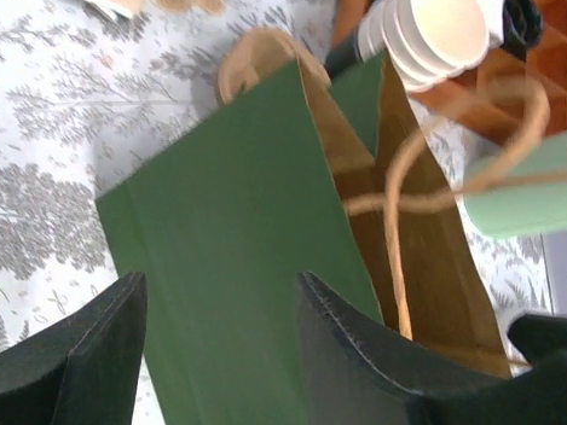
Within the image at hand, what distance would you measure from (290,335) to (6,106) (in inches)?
11.74

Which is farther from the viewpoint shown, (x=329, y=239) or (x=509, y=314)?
(x=509, y=314)

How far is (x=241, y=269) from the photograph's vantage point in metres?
0.27

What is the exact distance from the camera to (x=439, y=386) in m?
0.07

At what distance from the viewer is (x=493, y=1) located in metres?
0.60

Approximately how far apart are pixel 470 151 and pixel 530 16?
18.1cm

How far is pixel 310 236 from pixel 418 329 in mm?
72

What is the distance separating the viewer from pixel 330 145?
0.743 ft

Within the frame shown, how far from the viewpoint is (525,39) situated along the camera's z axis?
2.178 feet

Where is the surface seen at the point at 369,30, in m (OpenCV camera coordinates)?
(0.073, -0.158, 0.458)

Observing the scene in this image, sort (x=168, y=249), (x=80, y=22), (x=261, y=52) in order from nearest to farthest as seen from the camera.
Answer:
1. (x=168, y=249)
2. (x=80, y=22)
3. (x=261, y=52)

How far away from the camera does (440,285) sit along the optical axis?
0.24 metres

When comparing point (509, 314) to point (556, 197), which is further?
point (509, 314)

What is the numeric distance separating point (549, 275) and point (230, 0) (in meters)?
0.53

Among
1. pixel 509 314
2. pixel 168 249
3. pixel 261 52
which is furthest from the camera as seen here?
pixel 509 314

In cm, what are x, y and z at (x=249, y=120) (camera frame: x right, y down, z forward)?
(-1.6, -4.1, 23.2)

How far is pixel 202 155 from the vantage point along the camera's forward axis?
0.27m

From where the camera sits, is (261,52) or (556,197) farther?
(556,197)

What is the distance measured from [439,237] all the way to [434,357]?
0.526 ft

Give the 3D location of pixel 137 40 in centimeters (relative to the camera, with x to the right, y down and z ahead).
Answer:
(-13.3, -15.7, 46.0)

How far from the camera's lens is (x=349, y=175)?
232 millimetres

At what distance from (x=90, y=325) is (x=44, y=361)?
0.063 feet

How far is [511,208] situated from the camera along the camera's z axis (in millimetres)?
608
